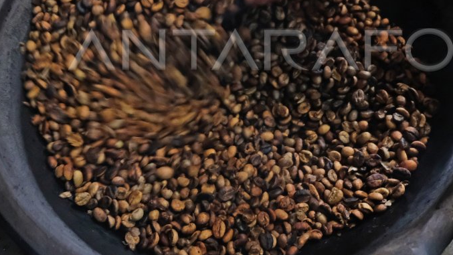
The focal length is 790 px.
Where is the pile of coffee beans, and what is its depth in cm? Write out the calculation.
Position in the image: (213, 96)
Endpoints: (33, 12), (409, 179)
Size in pixels = sqrt((409 - 33)^2 + (179 - 12)^2) = 411 px
Real size ≈ 29.6 cm
Distance = focal length * real size / size in pixels = 790 * 29.6 / 411 = 56.9 cm
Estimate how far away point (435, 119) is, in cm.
57.0
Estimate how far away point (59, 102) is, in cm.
54.5
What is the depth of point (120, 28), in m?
0.575
